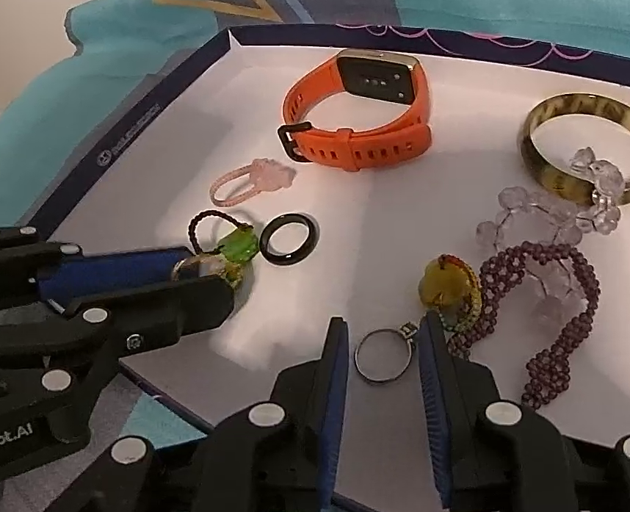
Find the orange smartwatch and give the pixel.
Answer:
(359, 123)

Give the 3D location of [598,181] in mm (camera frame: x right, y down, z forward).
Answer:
(92, -23, 124)

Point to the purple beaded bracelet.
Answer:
(562, 300)

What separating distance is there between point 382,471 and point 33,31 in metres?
0.793

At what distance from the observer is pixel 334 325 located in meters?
0.118

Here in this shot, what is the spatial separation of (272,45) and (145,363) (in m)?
0.185

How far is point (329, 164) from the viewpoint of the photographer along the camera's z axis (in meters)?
0.186

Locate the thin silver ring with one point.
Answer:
(383, 355)

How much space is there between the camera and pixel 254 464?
7.1 centimetres

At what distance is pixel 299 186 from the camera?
0.187 m

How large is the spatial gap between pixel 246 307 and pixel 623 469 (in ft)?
0.421

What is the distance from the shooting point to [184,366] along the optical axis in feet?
0.498

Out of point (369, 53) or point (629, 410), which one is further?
point (369, 53)

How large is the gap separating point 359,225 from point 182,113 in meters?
0.135

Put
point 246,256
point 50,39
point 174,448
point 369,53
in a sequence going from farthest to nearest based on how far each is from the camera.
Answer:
point 50,39 > point 369,53 > point 246,256 > point 174,448

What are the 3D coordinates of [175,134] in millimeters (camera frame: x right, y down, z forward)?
(-78, -65, 233)

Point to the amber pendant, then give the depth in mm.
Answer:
(446, 286), 131 mm

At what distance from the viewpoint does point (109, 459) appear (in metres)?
0.070

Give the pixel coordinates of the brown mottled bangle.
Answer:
(591,149)

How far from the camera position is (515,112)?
177 mm

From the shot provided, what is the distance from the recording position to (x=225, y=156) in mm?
213

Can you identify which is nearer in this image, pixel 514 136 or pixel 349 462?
pixel 349 462

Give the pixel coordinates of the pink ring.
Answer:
[249,182]
